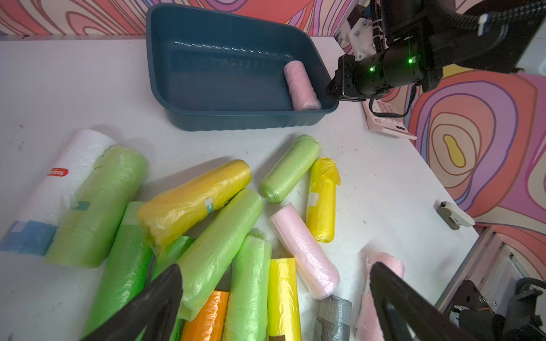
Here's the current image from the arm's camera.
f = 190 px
If a sensor reports each object's distance from the lens in meters, which reading would be lower, the green roll near (294, 164) or the white roll near (78, 169)? Answer: the white roll
Using pixel coordinates with the origin at the top-left corner, does the green roll near (294, 164) have a smaller x value than the white roll near (78, 169)? Answer: no
To swap the white roll near (78, 169) and the green roll near (294, 164), which way should someone at the camera slide the white roll near (78, 169), right or left? Answer: right
